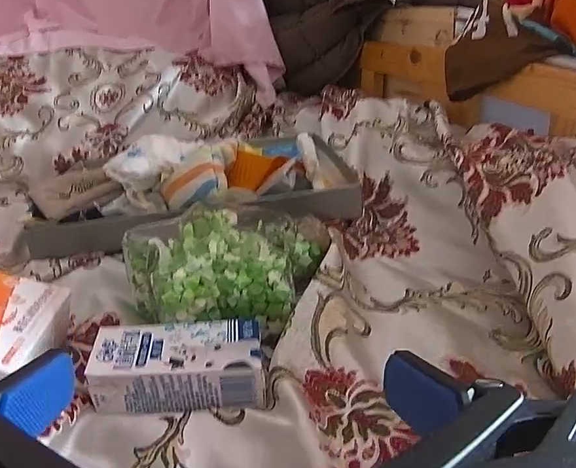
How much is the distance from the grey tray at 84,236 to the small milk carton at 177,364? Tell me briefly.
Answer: It's about 9.1 inches.
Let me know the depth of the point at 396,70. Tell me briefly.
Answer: It's 31.6 inches away.
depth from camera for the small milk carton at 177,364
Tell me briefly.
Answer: That's 11.4 inches.
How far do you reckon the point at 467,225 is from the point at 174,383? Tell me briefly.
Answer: Straight line: 12.1 inches.
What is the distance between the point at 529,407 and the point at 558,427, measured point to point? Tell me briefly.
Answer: That's roughly 0.4 inches.
